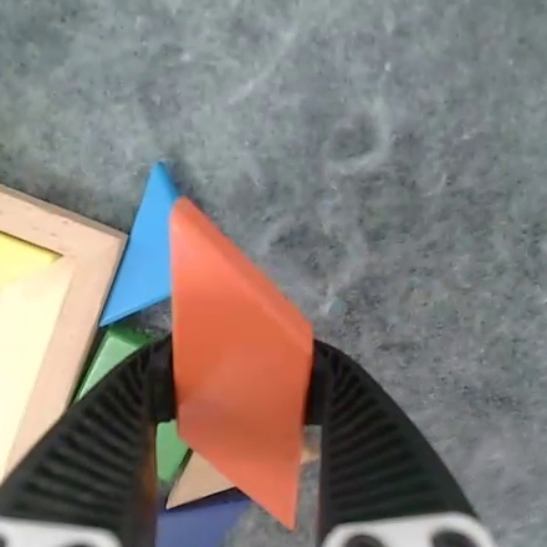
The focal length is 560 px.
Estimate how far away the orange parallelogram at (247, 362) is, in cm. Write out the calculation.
Physical span ~ 2.8 cm
Opposite edges: (174, 364), (311, 361)
Span in the image = sqrt((311 - 174)**2 + (364 - 361)**2) = 137 px
Depth = focal length * physical span / span in the image = 560 * 2.8 / 137 = 11.4 cm
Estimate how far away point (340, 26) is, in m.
0.148
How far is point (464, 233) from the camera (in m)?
0.161
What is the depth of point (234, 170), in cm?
15.5
